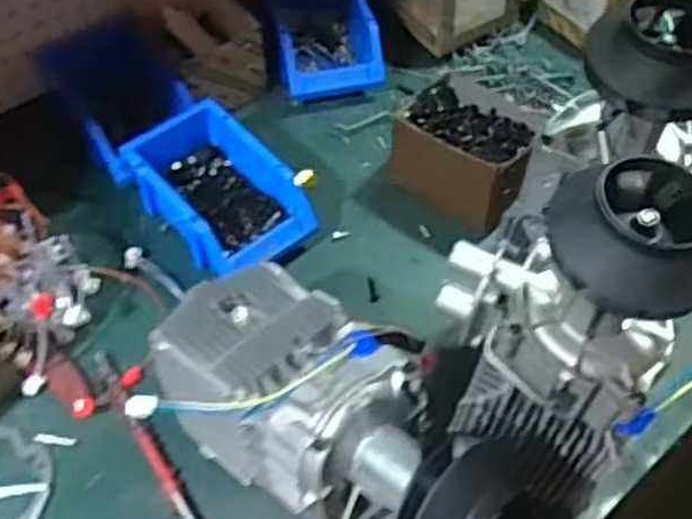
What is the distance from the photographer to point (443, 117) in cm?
85.2

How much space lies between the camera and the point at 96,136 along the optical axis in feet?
2.694

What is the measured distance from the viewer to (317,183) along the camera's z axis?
2.908 ft

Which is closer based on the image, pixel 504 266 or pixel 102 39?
pixel 504 266

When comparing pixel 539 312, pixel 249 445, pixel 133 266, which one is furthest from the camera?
pixel 133 266

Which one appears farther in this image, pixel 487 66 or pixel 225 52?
pixel 487 66

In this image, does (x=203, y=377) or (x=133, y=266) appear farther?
(x=133, y=266)

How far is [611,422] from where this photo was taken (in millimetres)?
533

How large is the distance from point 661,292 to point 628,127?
0.635 feet

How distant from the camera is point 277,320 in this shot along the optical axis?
62.5 cm

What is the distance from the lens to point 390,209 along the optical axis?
863 mm

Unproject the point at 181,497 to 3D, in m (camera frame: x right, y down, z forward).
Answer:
(-0.139, 0.201, 0.676)

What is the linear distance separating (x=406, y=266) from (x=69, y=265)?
332 mm

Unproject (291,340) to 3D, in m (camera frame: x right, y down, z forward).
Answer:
(-0.041, 0.061, 0.601)

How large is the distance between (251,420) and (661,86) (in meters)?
0.370

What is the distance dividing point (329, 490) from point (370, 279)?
286 mm

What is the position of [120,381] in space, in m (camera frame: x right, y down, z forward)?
(-0.205, 0.111, 0.730)

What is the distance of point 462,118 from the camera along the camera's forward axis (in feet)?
2.796

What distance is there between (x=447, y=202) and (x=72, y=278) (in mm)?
385

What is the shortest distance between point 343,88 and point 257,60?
105mm

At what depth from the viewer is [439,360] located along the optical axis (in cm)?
73.8

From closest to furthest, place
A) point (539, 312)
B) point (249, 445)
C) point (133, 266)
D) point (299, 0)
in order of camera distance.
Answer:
1. point (539, 312)
2. point (249, 445)
3. point (133, 266)
4. point (299, 0)

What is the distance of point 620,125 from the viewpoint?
1.972ft
